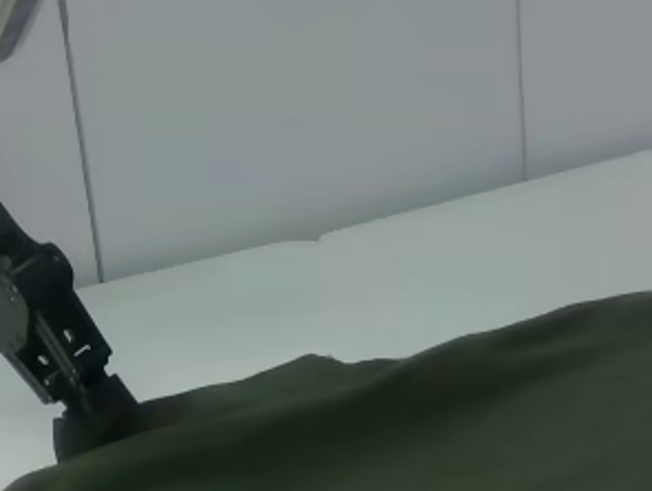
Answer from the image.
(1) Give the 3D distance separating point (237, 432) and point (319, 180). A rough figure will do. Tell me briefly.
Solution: They're about 49 cm apart.
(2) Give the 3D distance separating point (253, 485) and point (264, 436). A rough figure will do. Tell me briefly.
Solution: They're about 3 cm apart.
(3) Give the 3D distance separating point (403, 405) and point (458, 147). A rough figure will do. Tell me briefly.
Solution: They're about 52 cm apart.
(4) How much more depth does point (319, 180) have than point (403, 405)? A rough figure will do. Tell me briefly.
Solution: About 43 cm.
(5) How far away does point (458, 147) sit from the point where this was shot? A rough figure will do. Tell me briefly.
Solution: Looks like 111 cm.
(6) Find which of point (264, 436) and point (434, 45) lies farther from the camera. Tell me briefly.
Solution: Point (434, 45).
